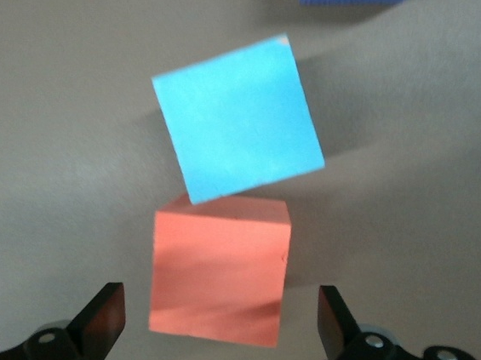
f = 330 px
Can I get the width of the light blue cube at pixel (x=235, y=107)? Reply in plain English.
Looks like 2 in.

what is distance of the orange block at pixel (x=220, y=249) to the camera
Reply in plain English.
Roughly 6 in.

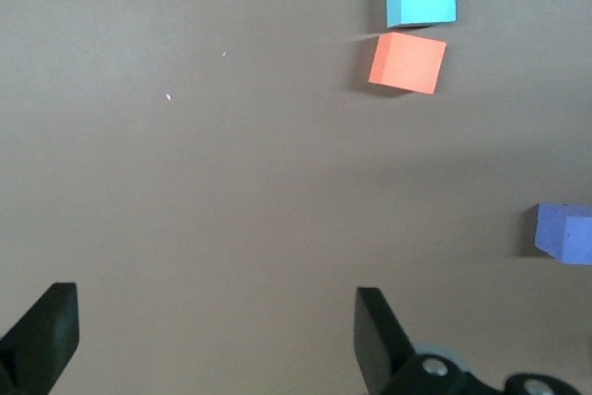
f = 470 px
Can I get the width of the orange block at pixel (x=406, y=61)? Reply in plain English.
Looks like 3 in.

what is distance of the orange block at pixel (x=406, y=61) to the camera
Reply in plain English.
Roughly 21 in.

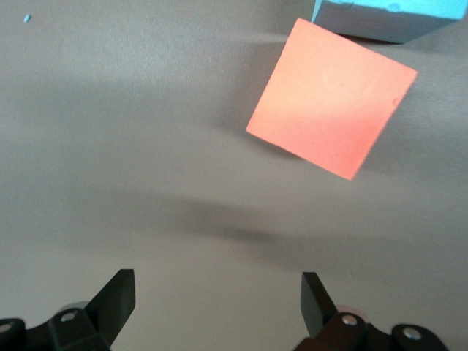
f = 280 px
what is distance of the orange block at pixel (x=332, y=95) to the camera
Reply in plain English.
Roughly 5 in.

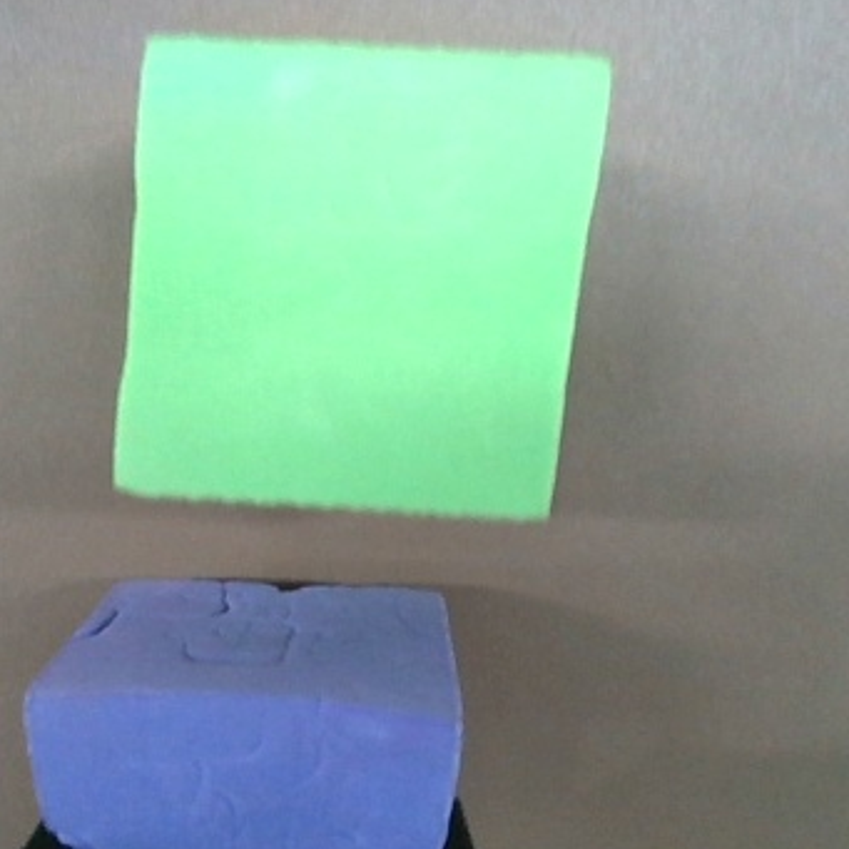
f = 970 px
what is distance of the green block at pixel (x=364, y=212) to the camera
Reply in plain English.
Roughly 5 in.

